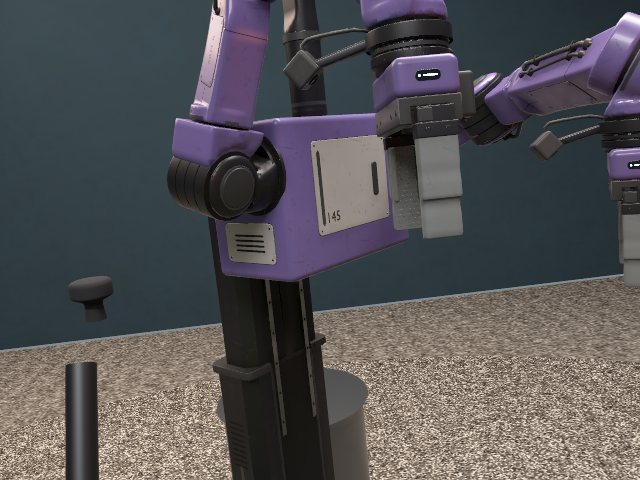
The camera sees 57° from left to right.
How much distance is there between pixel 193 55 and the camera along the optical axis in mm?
4001

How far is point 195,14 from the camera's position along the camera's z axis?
12.997ft

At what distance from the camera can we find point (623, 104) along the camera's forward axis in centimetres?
57.5

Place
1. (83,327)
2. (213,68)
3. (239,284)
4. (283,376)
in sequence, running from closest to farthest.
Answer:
(213,68), (239,284), (283,376), (83,327)

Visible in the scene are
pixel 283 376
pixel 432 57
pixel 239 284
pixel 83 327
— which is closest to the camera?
pixel 432 57

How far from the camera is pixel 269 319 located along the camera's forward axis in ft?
3.60

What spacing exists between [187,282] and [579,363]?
2.62 meters

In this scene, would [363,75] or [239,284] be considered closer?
[239,284]

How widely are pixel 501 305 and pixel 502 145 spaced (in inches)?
46.19

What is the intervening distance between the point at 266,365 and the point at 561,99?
26.89 inches

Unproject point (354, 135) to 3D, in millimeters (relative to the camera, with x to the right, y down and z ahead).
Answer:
(57, -174, 974)

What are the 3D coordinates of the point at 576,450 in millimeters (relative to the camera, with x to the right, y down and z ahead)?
(965, 792, 2206)

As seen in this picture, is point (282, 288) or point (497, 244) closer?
point (282, 288)

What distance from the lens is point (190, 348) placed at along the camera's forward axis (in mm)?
3813

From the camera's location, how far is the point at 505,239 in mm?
4409

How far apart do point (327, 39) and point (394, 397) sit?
2.51 m

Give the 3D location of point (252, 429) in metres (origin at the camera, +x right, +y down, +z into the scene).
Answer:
(-0.127, 0.355, 1.099)

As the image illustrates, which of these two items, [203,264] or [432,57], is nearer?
[432,57]

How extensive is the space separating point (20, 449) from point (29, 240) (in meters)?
1.84

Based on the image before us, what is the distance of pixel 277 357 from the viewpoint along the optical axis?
1115 millimetres

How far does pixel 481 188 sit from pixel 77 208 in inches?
114.15

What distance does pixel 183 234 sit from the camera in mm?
4183

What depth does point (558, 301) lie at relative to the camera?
4020mm
